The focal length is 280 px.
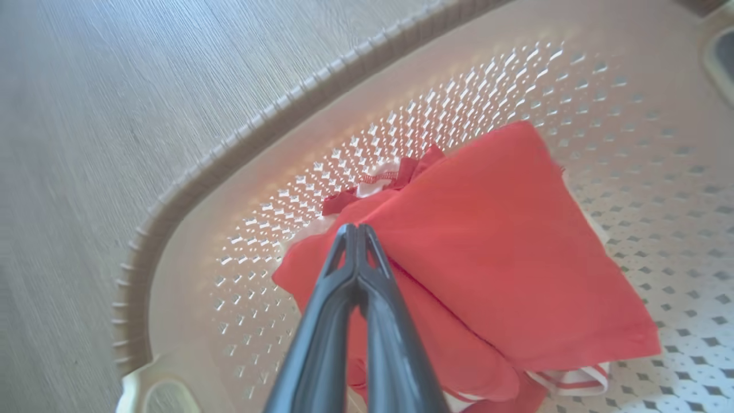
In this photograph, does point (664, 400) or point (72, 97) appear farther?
point (72, 97)

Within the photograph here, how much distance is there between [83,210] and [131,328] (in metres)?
0.252

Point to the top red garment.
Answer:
[487, 246]

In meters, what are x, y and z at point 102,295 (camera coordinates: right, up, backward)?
(-0.265, -0.099, -0.272)

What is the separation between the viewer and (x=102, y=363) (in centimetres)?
26.6

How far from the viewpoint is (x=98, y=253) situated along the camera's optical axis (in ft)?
0.905

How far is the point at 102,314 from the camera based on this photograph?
0.887 ft

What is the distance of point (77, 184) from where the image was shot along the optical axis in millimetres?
285

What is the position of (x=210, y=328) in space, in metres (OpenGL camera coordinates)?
(-0.088, -0.074, -0.157)

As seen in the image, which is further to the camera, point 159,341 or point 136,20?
point 136,20

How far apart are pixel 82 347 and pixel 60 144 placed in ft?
0.723

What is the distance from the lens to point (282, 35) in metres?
0.288

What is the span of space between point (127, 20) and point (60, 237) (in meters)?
0.253

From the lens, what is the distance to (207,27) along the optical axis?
0.969 feet

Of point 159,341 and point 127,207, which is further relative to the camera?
point 127,207

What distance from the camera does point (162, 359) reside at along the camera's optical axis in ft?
0.421

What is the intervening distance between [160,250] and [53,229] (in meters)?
0.285

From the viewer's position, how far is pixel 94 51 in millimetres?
306
